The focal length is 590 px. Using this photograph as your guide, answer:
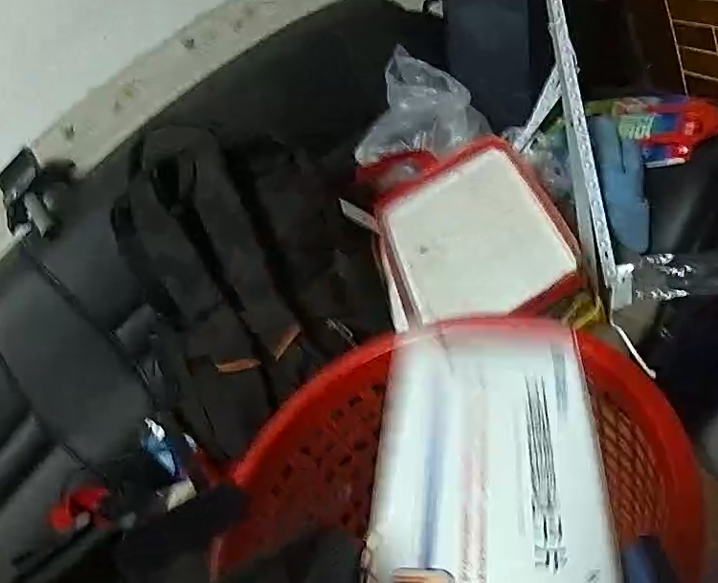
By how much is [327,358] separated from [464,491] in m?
0.620

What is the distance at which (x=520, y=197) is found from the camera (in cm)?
72.9

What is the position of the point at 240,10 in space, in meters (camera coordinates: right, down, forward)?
(-0.279, -0.608, 1.153)

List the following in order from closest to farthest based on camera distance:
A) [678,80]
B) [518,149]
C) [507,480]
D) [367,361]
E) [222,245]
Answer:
[507,480]
[367,361]
[222,245]
[518,149]
[678,80]

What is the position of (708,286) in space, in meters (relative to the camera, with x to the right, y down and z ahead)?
(0.411, -0.018, 0.611)

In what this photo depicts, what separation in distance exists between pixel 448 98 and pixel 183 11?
629 millimetres

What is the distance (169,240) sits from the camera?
74.6cm

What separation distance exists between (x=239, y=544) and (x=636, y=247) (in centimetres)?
66.7

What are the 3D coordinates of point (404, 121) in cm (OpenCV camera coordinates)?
(6.4, -28.0, 93.6)

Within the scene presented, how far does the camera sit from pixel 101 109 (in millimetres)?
1092

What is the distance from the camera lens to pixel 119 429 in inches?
37.30

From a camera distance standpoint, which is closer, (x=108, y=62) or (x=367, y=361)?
(x=367, y=361)

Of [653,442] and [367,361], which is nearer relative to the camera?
[653,442]

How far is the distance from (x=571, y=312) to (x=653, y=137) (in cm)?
37.1

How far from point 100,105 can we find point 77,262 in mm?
365

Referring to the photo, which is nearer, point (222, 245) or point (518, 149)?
point (222, 245)

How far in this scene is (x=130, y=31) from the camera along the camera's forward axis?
3.539ft

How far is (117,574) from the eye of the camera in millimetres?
181

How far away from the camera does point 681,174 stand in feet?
2.412

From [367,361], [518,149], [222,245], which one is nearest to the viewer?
[367,361]

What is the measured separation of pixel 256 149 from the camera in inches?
29.26

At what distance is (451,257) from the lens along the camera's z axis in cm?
74.7

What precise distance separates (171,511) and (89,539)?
0.034m
